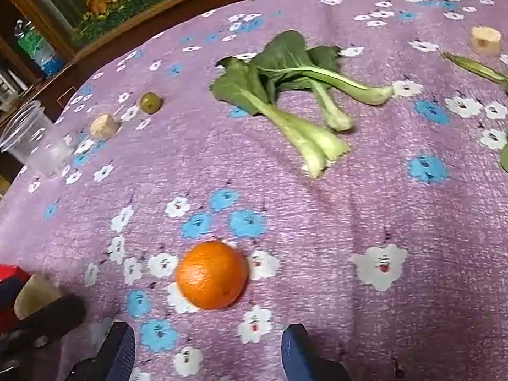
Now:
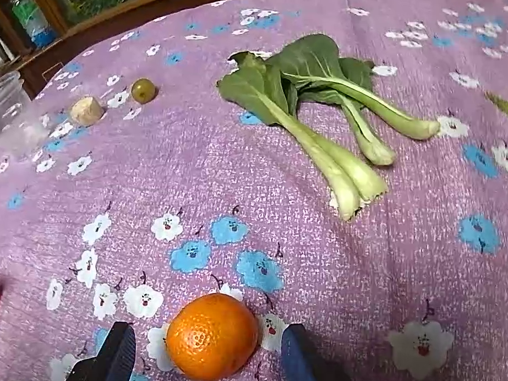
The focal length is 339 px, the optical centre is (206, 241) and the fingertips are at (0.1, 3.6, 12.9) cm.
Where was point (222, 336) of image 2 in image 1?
[219, 270]
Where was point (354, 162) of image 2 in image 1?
[319, 132]
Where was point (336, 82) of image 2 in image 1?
[306, 69]
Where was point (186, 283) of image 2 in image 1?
[194, 245]
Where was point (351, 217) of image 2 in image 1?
[319, 175]
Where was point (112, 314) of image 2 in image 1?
[139, 278]
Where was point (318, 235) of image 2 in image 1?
[292, 190]
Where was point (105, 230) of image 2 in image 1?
[129, 218]
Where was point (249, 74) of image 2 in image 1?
[234, 76]
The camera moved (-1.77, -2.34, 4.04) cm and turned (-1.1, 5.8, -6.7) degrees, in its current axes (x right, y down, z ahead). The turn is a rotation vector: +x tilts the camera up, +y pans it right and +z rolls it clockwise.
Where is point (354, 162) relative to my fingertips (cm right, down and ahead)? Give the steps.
Match in image 1: (319, 132)
Lens distortion: large, but it mostly cancels out here
With the camera's turn undone = (319, 132) rotated by (1.1, -5.8, 6.7) degrees = (294, 140)
Parallax in x = 294 - 354 = -60 px
Pixels from centre = 294 - 206 = 88 px
Depth = (focal length · move right - pixels from centre · move ahead) / parallax = (339 · (-1.77) - 88 · 4.04) / (-60) = (-600.03 - 355.52) / (-60) = -955.55 / (-60) = 15.9 cm
Right of the camera ≈ 7.6 cm
Down from the camera ≈ -4.1 cm
From the fingertips = (right, down, depth) - fingertips = (7.6, -4.1, 15.9) - (0.1, 3.6, 12.9) = (7.5, -7.7, 3.0) cm
Is that point where the fingertips would close? no
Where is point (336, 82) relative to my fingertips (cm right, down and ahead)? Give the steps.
Match in image 1: (306, 69)
Lens distortion: large, but it mostly cancels out here
With the camera's turn undone = (306, 69) rotated by (1.1, -5.8, 6.7) degrees = (290, 76)
Parallax in x = 290 - 336 = -46 px
Pixels from centre = 290 - 206 = 84 px
Depth = (focal length · move right - pixels from centre · move ahead) / parallax = (339 · (-1.77) - 84 · 4.04) / (-46) = (-600.03 - 339.36) / (-46) = -939.39 / (-46) = 20.4 cm
Right of the camera ≈ 9.1 cm
Down from the camera ≈ -11.1 cm
From the fingertips = (right, down, depth) - fingertips = (9.1, -11.1, 20.4) - (0.1, 3.6, 12.9) = (9.0, -14.7, 7.5) cm
Is that point where the fingertips would close? no
